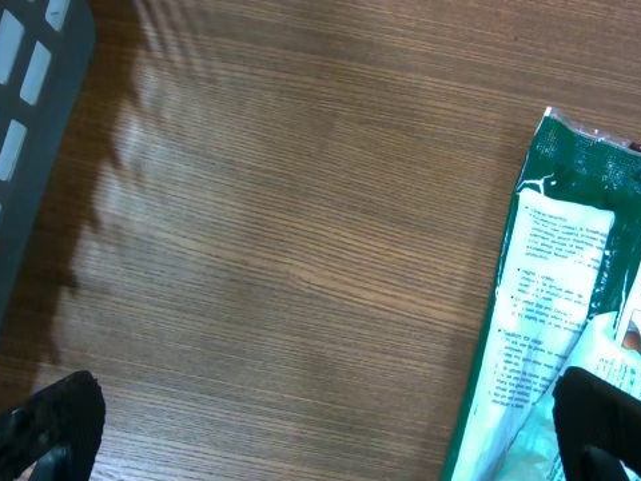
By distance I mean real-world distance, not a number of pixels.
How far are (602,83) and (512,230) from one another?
110 mm

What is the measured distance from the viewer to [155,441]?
0.765 ft

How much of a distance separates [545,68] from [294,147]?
0.155 metres

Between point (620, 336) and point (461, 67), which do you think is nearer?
point (620, 336)

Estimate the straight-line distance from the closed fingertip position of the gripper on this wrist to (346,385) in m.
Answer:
0.148

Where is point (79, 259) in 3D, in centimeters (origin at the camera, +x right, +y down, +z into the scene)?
(-13.3, 1.1, 24.1)

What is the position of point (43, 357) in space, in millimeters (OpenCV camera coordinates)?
(-150, 63, 237)

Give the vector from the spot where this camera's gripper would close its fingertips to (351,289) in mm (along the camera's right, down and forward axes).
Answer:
(16, -7, 144)

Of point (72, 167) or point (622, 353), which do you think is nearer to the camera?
point (622, 353)

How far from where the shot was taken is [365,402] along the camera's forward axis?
9.23 inches

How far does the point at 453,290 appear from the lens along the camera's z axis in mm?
239

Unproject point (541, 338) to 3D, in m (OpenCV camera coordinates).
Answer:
(0.116, 0.051, 0.223)

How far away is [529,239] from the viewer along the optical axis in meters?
0.228

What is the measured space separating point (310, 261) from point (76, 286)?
0.129m

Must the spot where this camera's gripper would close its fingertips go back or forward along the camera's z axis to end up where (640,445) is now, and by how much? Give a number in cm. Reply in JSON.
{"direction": "back", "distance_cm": 2.8}

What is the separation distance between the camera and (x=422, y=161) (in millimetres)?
245

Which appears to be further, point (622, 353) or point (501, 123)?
point (501, 123)

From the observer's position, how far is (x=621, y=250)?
22.8 cm

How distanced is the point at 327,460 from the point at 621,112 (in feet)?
0.852

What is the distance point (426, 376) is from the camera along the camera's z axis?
0.773 ft

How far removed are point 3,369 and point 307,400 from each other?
16.6cm

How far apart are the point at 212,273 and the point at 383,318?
97mm

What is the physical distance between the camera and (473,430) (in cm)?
21.9

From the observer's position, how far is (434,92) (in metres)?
0.249

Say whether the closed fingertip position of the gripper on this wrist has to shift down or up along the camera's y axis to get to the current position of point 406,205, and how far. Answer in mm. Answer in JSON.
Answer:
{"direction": "up", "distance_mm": 54}
